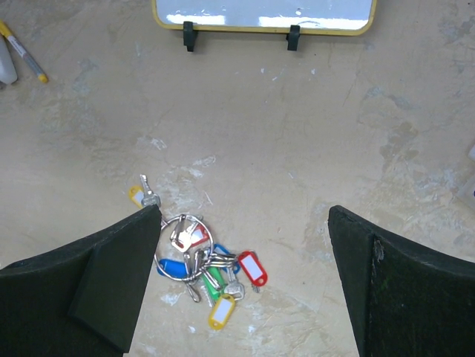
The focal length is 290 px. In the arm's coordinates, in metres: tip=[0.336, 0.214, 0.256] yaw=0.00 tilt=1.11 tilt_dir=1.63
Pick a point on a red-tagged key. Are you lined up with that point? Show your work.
Red-tagged key: pixel (248, 259)
Going straight down, the gripper lands at: (263, 232)
Gap right in the picture ≈ -0.019 m
Gap up in the picture ≈ -0.035 m
Picture right, in the arm's axes = (cos(yaw), sin(yaw)) = (cos(0.00), sin(0.00)) = (1.000, 0.000)
Picture up, in the arm's axes = (-sin(yaw), cos(yaw)) = (0.000, 1.000)
Move = gap right × picture right + gap up × picture up = -0.019 × (1.000, 0.000) + (-0.035) × (0.000, 1.000) = (-0.019, -0.035) m
New position = tip + move = (0.336, 0.214) + (-0.019, -0.035) = (0.317, 0.179) m
Length of the move = √((-0.019)² + (-0.035)²) = 0.040 m
Lined up (within 0.02 m)? 0.040 ≥ 0.02, so no
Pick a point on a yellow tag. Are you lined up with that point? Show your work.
Yellow tag: pixel (136, 193)
Going straight down, the gripper lands at: (263, 232)
Gap right in the picture ≈ -0.177 m
Gap up in the picture ≈ 0.054 m
Picture right, in the arm's axes = (cos(yaw), sin(yaw)) = (cos(0.00), sin(0.00)) = (1.000, 0.000)
Picture up, in the arm's axes = (-sin(yaw), cos(yaw)) = (0.000, 1.000)
Move = gap right × picture right + gap up × picture up = -0.177 × (1.000, 0.000) + 0.054 × (0.000, 1.000) = (-0.177, 0.054) m
New position = tip + move = (0.336, 0.214) + (-0.177, 0.054) = (0.159, 0.268) m
Length of the move = √((-0.177)² + 0.054²) = 0.185 m
Lined up (within 0.02 m)? 0.185 ≥ 0.02, so no
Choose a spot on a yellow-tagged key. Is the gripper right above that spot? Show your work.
Yellow-tagged key: pixel (221, 312)
Going straight down, the gripper lands at: (263, 232)
Gap right in the picture ≈ -0.054 m
Gap up in the picture ≈ -0.100 m
Picture right, in the arm's axes = (cos(yaw), sin(yaw)) = (cos(0.00), sin(0.00)) = (1.000, 0.000)
Picture up, in the arm's axes = (-sin(yaw), cos(yaw)) = (0.000, 1.000)
Move = gap right × picture right + gap up × picture up = -0.054 × (1.000, 0.000) + (-0.100) × (0.000, 1.000) = (-0.054, -0.100) m
New position = tip + move = (0.336, 0.214) + (-0.054, -0.100) = (0.282, 0.114) m
Length of the move = √((-0.054)² + (-0.100)²) = 0.114 m
Lined up (within 0.02 m)? 0.114 ≥ 0.02, so no
